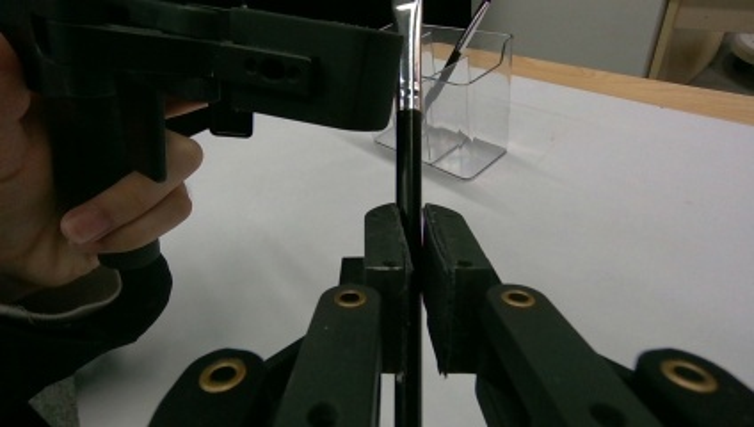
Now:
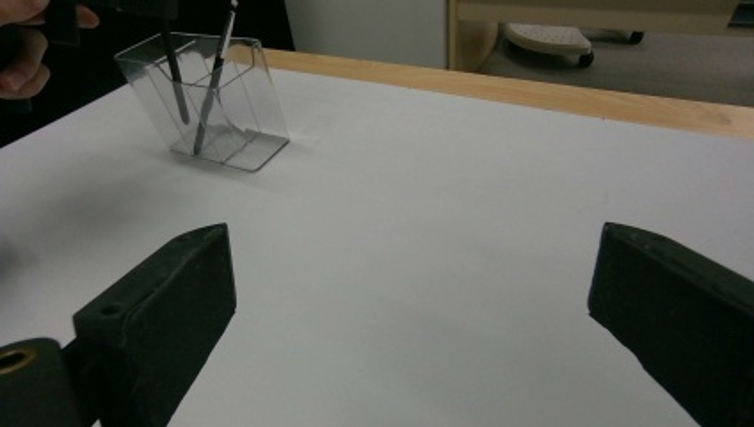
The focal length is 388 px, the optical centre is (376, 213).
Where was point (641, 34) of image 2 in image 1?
out of view
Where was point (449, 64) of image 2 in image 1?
[647, 79]
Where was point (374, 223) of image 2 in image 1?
[629, 275]
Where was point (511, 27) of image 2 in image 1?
[741, 39]
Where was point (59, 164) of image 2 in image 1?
[274, 140]
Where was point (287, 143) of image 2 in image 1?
[504, 154]
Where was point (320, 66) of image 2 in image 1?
[532, 70]
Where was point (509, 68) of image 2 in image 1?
[729, 89]
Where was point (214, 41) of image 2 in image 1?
[455, 34]
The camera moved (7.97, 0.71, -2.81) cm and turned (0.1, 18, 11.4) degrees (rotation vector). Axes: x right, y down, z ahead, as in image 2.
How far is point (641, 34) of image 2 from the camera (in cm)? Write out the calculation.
Same point in image 1: out of view, so can't triangulate
Estimated depth ≈ 177.0 cm
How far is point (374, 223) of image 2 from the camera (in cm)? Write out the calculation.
Same point in image 1: (629, 275)
Lens distortion: small
Corrected for the turn = (629, 275) rotated by (-0.1, -18, -11.4) degrees = (487, 234)
Parallax in x = 487 - 374 = 113 px
Pixels from centre = 487 - 376 = 111 px
Depth = (focal length · move right - pixels from centre · move ahead) / parallax = (388 · 7.97 - 111 · (-2.81)) / 113 = (3092.36 - (-311.91)) / 113 = 3404.27 / 113 = 30.1 cm
